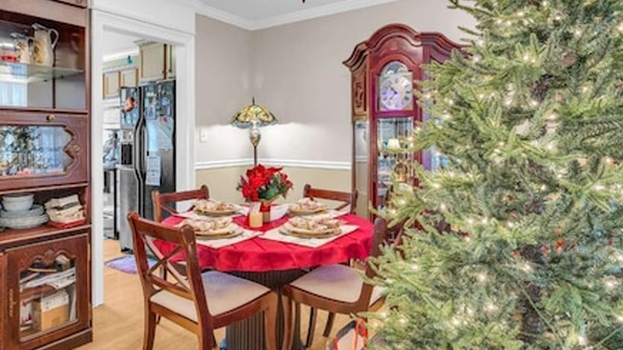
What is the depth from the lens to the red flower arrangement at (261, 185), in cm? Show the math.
Edge pixels: (237, 184), (293, 184)
Actual span across the line of sight ≈ 30.8 cm
Span in the image = 293 − 237 = 56 px
Focal length ≈ 420 px
Depth = focal length × actual span / span in the image = 420 × 30.8 / 56 = 231.0 cm
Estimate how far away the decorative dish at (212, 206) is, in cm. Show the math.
Edge pixels: (193, 205), (238, 211)
Actual span across the line of sight ≈ 28.7 cm
Span in the image = √((238 − 193)² + (211 − 205)²) = 45 px
Depth = focal length × actual span / span in the image = 420 × 28.7 / 45 = 267.9 cm
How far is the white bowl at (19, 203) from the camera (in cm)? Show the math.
Edge pixels: (1, 203), (33, 201)
Actual span across the line of sight ≈ 19.1 cm
Span in the image = √((33 − 1)² + (203 − 201)²) = 32 px
Depth = focal length × actual span / span in the image = 420 × 19.1 / 32 = 250.7 cm
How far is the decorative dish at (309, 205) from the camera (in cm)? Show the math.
Edge pixels: (288, 210), (325, 208)
Actual span across the line of sight ≈ 24.1 cm
Span in the image = √((325 − 288)² + (210 − 208)²) = 37 px
Depth = focal length × actual span / span in the image = 420 × 24.1 / 37 = 273.6 cm
